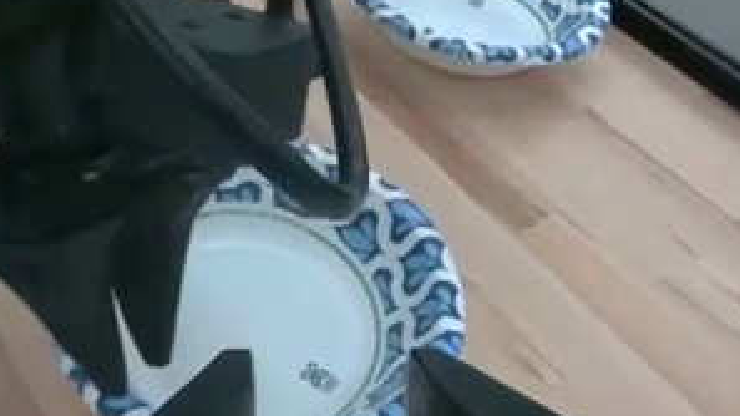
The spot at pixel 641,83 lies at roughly 588 mm from the camera.
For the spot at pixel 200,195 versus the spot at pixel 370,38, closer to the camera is the spot at pixel 200,195.
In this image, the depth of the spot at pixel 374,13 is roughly 510 mm.
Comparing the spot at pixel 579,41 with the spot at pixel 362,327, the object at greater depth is the spot at pixel 579,41.
